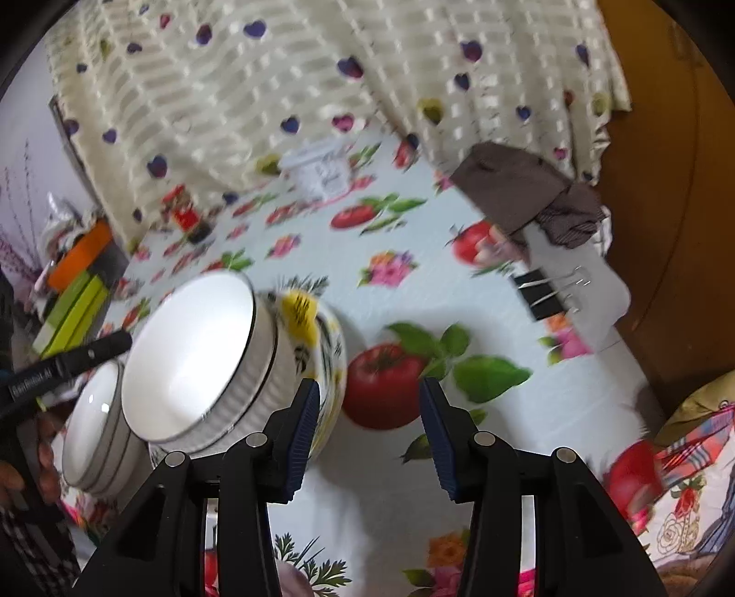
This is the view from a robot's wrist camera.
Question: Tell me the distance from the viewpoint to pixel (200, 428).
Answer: Its depth is about 10.2 cm.

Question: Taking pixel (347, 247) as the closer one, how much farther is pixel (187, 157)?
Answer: My estimate is 19.2 cm.

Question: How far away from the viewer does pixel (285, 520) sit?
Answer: Somewhere near 14.1 cm.

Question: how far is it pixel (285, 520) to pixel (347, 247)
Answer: Roughly 27.9 cm.

